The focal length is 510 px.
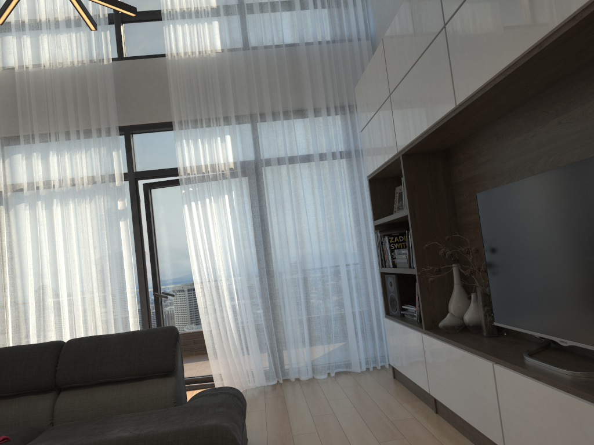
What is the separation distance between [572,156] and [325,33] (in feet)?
10.8

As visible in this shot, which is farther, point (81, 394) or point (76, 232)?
point (76, 232)

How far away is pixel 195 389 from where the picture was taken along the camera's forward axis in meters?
4.69

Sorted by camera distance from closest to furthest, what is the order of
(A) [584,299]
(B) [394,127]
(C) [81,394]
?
(A) [584,299]
(C) [81,394]
(B) [394,127]

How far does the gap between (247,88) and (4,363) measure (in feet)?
9.97

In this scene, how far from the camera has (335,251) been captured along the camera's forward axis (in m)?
4.67

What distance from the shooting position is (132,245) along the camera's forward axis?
4.80m

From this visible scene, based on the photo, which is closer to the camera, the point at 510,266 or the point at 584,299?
the point at 584,299

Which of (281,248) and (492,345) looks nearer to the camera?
(492,345)

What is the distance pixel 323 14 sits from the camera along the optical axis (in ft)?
16.1

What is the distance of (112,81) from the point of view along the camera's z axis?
4.64 meters

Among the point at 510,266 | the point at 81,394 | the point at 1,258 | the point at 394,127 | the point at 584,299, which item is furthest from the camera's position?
the point at 1,258

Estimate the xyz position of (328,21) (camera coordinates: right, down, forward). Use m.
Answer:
(0.30, -1.88, 4.81)

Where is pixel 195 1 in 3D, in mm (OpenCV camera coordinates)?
(-943, -2050, 4766)

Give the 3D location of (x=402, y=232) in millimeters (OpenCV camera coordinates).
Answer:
(861, 83, 4182)

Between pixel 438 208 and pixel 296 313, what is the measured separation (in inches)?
68.7

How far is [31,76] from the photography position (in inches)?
178

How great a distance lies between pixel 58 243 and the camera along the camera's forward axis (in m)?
4.59

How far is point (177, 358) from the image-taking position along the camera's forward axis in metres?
2.98

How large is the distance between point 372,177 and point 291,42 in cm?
166

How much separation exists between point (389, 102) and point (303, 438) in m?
2.21

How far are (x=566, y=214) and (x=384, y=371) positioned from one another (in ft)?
9.53

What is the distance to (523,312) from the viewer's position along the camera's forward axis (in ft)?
7.81
